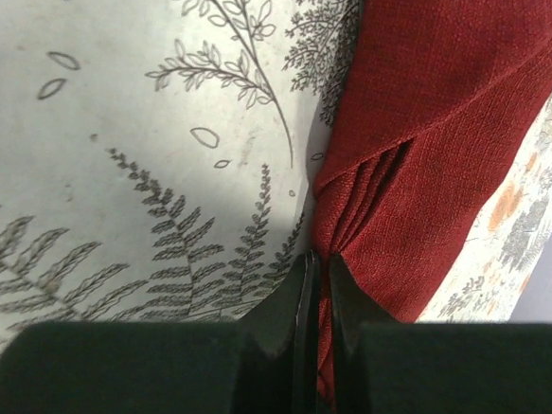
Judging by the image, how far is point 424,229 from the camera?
15.5 centimetres

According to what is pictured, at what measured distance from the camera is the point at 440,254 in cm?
16.5

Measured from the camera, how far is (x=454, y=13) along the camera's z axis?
0.112 metres

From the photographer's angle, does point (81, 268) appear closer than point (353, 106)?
Yes

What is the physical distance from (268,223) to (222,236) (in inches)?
0.68

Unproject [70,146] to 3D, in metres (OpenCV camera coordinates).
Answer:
(-0.039, -0.012, 0.082)

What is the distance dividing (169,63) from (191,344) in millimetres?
69

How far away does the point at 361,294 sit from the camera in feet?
0.326

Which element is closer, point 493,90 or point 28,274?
point 28,274

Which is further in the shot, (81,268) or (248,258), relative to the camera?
(248,258)

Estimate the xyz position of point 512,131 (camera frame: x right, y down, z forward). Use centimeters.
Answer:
(8.9, -2.9, 14.3)

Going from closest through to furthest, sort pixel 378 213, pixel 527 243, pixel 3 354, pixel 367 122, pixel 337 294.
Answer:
pixel 3 354 → pixel 337 294 → pixel 367 122 → pixel 378 213 → pixel 527 243

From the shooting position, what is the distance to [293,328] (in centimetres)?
8.0

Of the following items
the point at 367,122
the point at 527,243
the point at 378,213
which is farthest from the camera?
the point at 527,243

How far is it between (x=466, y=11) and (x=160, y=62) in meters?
0.087

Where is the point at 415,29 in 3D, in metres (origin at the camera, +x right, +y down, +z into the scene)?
(0.041, -0.052, 0.114)

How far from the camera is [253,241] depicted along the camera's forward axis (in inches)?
5.05

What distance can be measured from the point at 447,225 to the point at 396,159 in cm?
4.0

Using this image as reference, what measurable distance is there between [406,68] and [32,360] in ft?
0.377

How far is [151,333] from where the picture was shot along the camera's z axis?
3.6 cm

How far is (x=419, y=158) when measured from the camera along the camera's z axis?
0.143m

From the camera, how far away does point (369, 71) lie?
122mm

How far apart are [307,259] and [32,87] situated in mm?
89
